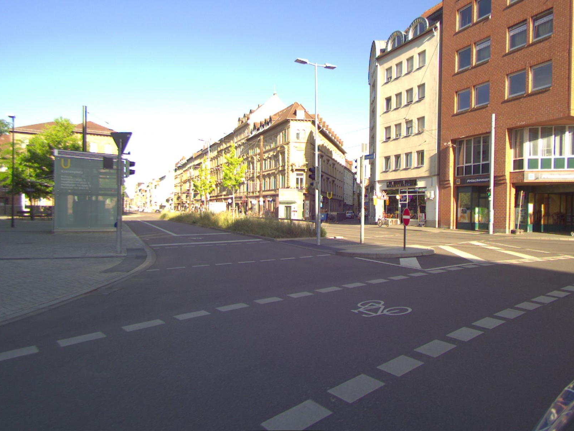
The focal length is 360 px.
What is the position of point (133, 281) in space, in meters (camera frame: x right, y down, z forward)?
(-3.56, 1.47, 8.32)

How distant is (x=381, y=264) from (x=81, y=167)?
58.5 feet

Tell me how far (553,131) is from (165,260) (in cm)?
2907

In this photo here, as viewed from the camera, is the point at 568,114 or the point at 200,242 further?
the point at 568,114

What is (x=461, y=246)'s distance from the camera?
14997 mm

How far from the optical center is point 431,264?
32.1 ft

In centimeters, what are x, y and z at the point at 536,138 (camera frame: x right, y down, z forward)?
(2061, -612, 2912)

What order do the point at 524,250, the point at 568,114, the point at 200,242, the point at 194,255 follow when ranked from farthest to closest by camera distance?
the point at 568,114
the point at 200,242
the point at 524,250
the point at 194,255

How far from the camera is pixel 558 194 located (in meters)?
29.0

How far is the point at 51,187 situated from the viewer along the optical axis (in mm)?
19598

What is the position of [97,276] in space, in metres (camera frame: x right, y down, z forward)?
(-4.63, 1.43, 8.74)

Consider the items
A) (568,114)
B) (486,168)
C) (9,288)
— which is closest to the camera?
(9,288)

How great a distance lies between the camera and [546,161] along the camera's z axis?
2438 centimetres

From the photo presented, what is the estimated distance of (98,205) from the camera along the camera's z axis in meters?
20.6

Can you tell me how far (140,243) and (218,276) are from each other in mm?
10181

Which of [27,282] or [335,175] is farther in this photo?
[335,175]

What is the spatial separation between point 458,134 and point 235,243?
2184 cm

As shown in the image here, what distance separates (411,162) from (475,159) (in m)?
6.96

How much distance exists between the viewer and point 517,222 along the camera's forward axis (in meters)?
27.9

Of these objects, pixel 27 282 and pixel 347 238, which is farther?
pixel 347 238

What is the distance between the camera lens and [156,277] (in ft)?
28.9

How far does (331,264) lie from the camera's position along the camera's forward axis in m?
10.2

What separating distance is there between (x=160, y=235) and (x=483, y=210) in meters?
24.7
